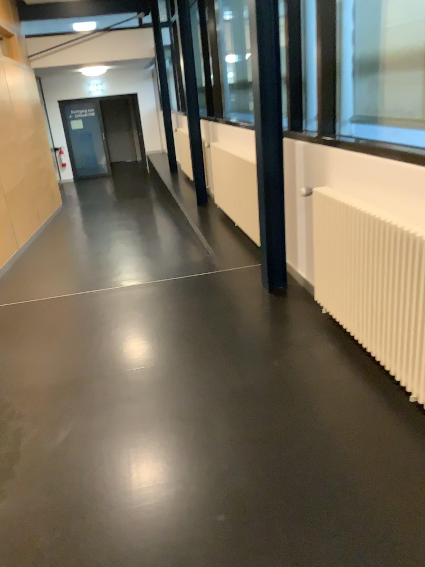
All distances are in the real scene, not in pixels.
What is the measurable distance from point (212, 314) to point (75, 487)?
5.16 ft

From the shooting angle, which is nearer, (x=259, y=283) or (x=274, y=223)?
(x=274, y=223)

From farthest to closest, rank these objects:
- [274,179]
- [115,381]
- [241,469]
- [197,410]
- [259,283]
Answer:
[259,283] → [274,179] → [115,381] → [197,410] → [241,469]

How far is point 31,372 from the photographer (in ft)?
8.95

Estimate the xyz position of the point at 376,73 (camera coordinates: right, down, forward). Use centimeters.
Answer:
(93, -115, 264)

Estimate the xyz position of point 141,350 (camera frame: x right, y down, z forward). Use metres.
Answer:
(-0.43, 0.44, 2.86)

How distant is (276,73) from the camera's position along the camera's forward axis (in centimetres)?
313

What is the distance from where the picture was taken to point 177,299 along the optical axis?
11.5 ft

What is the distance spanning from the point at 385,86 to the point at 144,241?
2.96 meters

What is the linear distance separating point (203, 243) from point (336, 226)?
2092 millimetres

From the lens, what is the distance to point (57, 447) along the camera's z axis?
2.11 m

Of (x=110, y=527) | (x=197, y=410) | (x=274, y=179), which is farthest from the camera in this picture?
(x=274, y=179)

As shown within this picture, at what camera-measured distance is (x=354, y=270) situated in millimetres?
2523

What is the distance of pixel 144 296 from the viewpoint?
3.62 m

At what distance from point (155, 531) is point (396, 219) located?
159 centimetres

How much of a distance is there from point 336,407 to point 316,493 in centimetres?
52

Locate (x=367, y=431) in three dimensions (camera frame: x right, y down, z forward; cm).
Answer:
(67, 67, 202)

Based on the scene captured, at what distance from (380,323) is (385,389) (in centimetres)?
32

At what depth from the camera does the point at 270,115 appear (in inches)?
123

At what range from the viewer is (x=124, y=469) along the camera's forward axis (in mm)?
1946

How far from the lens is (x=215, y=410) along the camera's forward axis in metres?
2.27

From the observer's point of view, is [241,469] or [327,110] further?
[327,110]
